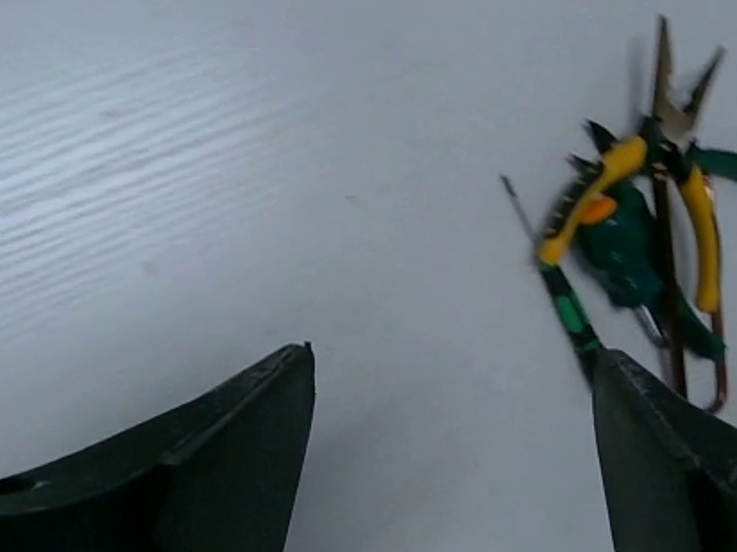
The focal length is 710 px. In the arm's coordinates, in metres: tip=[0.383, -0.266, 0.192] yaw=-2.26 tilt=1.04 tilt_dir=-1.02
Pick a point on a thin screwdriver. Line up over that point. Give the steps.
Thin screwdriver: at (569, 309)
Where the gripper would land: (267, 347)
Error right in the image ≈ 0.151 m
Error up in the image ≈ 0.020 m
Image right, in the arm's axes = (cos(yaw), sin(yaw)) = (cos(-2.26), sin(-2.26)) = (-0.636, -0.772)
Image up, in the arm's axes = (-sin(yaw), cos(yaw)) = (0.772, -0.636)
Move = error right × image right + error up × image up = 0.151 × (-0.636, -0.772) + 0.020 × (0.772, -0.636) = (-0.081, -0.129) m
Target = tip + move = (0.383, -0.266) + (-0.081, -0.129) = (0.302, -0.395) m
Length of the move = √((-0.081)² + (-0.129)²) = 0.152 m
Lined up already (within 0.02 m)? 0.152 ≥ 0.02, so no
